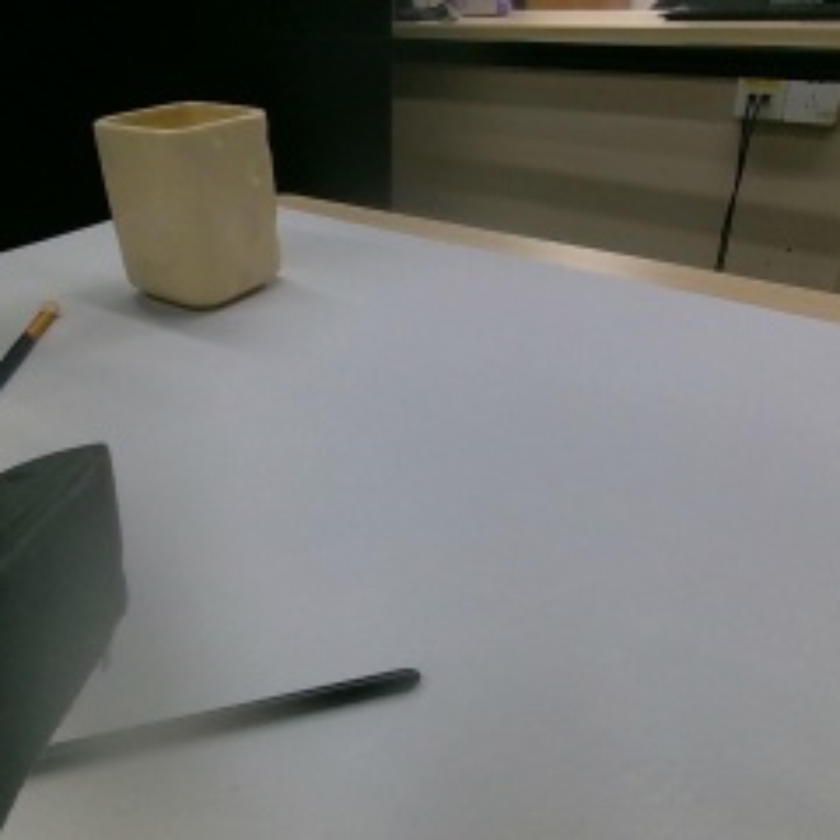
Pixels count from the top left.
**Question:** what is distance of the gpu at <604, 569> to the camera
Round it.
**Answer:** I don't see any gpu in this image.

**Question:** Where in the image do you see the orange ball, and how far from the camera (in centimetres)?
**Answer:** This photo doesn't show any orange ball.

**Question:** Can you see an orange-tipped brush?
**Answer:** yes

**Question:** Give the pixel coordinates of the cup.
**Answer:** <190, 201>

